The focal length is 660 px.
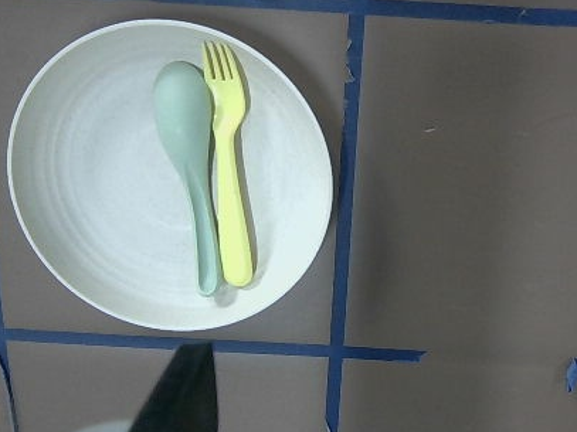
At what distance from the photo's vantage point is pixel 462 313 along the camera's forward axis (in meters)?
0.452

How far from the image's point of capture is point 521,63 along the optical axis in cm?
39.1

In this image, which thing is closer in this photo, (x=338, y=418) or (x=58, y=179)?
(x=58, y=179)

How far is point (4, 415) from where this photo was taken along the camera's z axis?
1.698ft

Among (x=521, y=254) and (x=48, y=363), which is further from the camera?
(x=48, y=363)

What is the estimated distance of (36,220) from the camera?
43.8 centimetres

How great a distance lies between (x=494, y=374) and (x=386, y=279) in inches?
4.23

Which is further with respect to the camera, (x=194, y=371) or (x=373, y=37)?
(x=373, y=37)

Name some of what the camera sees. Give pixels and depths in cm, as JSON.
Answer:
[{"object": "fork", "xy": [233, 184], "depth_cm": 42.8}, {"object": "spoon", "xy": [190, 149], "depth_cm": 41.8}, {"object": "plate", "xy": [99, 200], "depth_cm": 45.0}]

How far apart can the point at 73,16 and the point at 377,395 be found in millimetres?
325

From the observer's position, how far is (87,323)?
1.601 ft

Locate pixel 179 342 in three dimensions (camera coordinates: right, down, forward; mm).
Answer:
(-77, 89, 486)

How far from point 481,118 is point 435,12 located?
72 millimetres

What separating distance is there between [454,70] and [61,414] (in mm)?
374

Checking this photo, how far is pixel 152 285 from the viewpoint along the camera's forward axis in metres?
0.460

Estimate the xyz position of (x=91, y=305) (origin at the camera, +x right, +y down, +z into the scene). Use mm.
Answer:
(-136, 62, 484)

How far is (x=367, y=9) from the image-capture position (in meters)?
0.392

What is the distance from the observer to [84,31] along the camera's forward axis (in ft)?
1.375
